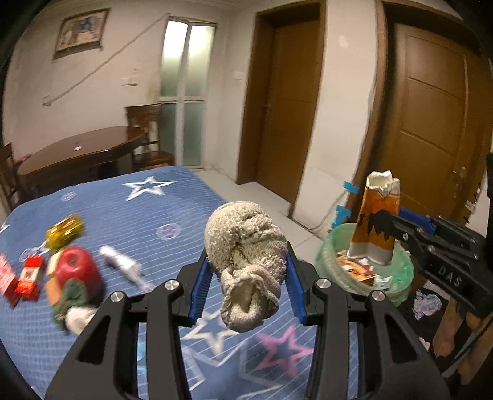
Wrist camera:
<question>Should the photographer's focus distance for the white crumpled tissue be set nearer or farther compared with that for the beige knitted rag?
[A] nearer [B] farther</question>
<answer>[B]</answer>
<question>Would the white crumpled tissue need a longer hook than the beige knitted rag to pull it in to the camera?
[A] no [B] yes</question>
<answer>[B]</answer>
<question>Which side of the beige knitted rag needs a block so the white crumpled tissue can't slide sideways into it, right or left, from the camera's view?
[A] left [B] right</question>
<answer>[A]</answer>
<question>If a robot wrongly reported which side of the white crumpled tissue the cup is on, what did it report, left or right?
[A] left [B] right</question>
<answer>[A]</answer>
<question>Suppose the image is mirrored across its vertical midline. Is the cup then right or left of centre?
[A] left [B] right</question>
<answer>[A]</answer>
